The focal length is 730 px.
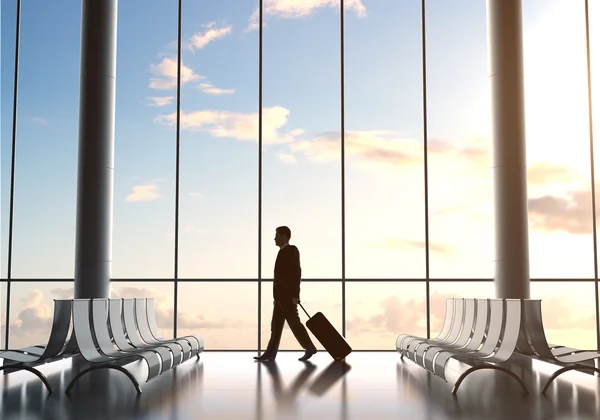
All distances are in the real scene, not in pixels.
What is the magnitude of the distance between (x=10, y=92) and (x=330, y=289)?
5762 mm

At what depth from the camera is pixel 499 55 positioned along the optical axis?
428 inches

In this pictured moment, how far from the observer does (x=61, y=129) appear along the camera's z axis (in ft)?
50.1

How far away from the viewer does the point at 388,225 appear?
1427 centimetres

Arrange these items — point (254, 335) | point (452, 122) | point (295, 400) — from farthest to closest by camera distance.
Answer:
point (452, 122)
point (254, 335)
point (295, 400)

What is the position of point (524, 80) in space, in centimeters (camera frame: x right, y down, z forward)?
(335, -193, 1086)

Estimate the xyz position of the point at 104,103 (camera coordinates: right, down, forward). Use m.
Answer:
(-2.88, -1.57, 10.72)

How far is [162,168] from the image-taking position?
1180 centimetres

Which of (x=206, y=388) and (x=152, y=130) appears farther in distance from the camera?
(x=152, y=130)

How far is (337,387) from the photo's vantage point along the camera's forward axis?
656 centimetres

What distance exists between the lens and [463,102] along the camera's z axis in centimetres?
1315

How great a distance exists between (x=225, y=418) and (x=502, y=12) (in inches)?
324

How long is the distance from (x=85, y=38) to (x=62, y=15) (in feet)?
11.5

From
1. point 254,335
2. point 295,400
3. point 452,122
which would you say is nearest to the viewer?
point 295,400

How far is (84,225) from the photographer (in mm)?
10477

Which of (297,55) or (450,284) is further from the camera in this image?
(297,55)

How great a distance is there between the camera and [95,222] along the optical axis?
1051 centimetres

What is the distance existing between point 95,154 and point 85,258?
4.95 feet

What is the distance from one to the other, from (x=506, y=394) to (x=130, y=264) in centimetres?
749

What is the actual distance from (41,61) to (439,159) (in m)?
7.12

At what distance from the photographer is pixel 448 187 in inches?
493

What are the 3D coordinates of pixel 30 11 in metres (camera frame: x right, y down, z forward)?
(-4.46, -3.29, 12.07)

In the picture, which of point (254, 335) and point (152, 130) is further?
point (152, 130)
